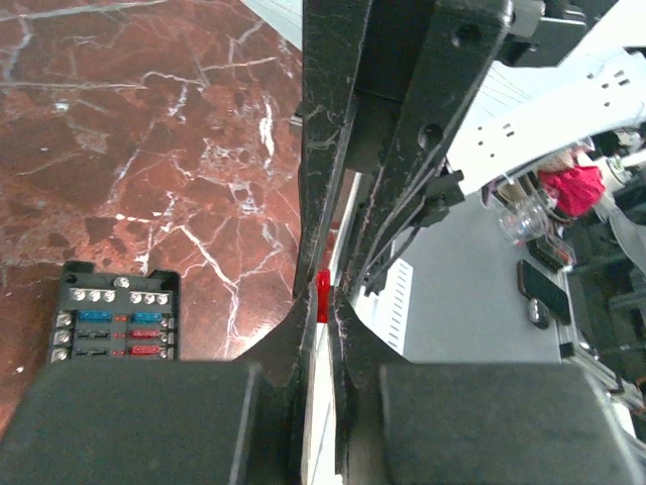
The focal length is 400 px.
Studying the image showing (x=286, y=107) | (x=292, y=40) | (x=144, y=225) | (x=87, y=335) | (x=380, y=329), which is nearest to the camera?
(x=87, y=335)

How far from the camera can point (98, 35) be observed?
0.418 meters

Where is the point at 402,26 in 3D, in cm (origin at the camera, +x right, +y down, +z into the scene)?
(2.6, -7.2, 13.0)

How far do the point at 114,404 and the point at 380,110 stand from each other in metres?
0.145

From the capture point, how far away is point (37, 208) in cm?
31.5

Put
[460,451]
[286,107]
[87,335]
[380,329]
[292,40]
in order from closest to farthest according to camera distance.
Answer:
[460,451]
[87,335]
[380,329]
[286,107]
[292,40]

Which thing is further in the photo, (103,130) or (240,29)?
(240,29)

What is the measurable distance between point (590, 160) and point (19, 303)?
0.996 m

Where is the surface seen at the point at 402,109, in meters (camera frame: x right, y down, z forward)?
(0.027, -0.046, 0.135)

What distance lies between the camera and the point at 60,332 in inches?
10.75

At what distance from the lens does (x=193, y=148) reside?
1.409 feet

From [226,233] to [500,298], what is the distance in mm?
472

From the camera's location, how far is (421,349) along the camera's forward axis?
49.5 centimetres

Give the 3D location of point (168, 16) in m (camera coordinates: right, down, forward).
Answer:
(-0.195, -0.284, 0.489)

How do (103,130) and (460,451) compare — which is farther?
(103,130)

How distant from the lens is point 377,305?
48.2 centimetres

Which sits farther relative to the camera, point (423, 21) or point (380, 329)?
point (380, 329)

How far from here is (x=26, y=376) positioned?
268 mm

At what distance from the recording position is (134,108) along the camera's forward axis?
16.02 inches

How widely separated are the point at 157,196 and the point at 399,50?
0.309 meters

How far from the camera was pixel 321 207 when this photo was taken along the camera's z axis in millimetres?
148

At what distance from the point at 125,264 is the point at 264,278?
134 mm

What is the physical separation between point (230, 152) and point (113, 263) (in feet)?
0.618
